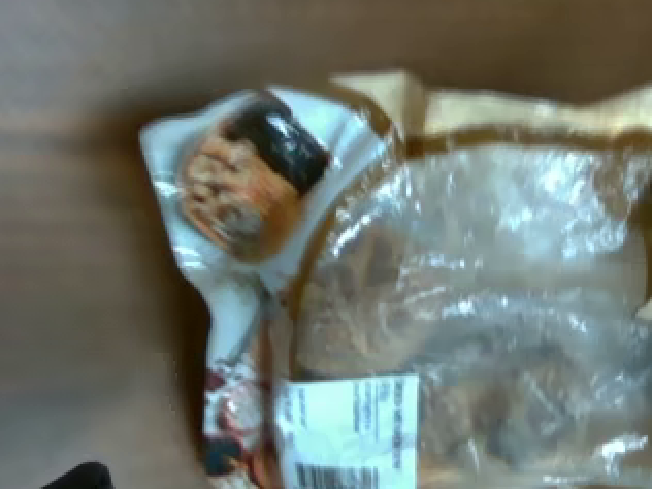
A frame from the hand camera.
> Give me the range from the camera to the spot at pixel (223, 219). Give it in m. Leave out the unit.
0.157
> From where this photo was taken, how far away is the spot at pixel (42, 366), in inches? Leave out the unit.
7.2
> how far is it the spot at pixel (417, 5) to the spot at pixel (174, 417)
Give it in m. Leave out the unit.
0.154
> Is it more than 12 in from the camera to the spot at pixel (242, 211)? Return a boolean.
False
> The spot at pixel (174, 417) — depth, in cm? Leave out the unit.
20.9
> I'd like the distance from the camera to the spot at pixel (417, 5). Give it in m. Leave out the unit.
0.222
